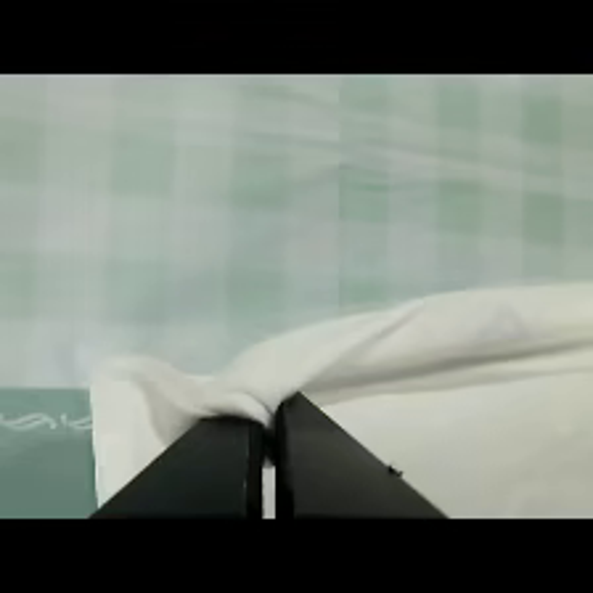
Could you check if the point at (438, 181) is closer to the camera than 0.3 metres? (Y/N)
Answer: N
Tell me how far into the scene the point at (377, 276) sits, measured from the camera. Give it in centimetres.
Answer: That's 45 centimetres.
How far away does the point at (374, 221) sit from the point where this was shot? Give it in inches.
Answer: Depth: 18 inches.
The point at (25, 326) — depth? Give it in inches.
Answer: The depth is 15 inches.
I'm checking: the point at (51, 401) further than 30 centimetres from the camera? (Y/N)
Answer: Y
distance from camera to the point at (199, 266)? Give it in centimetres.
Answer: 41 centimetres or so.
